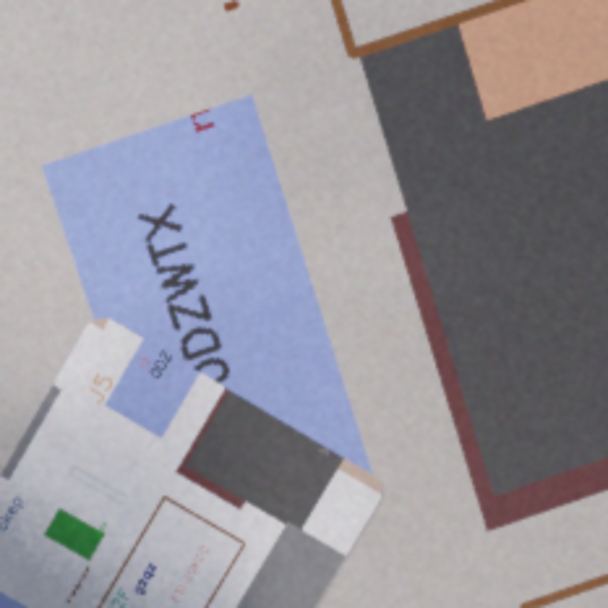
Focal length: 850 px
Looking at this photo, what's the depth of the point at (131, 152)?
I'd say 0.133 meters.

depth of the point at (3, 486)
I'd say 0.123 meters.

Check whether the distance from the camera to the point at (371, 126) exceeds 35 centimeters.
No.

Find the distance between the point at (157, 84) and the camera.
It's roughly 0.135 meters from the lens.

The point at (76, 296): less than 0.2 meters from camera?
Yes.

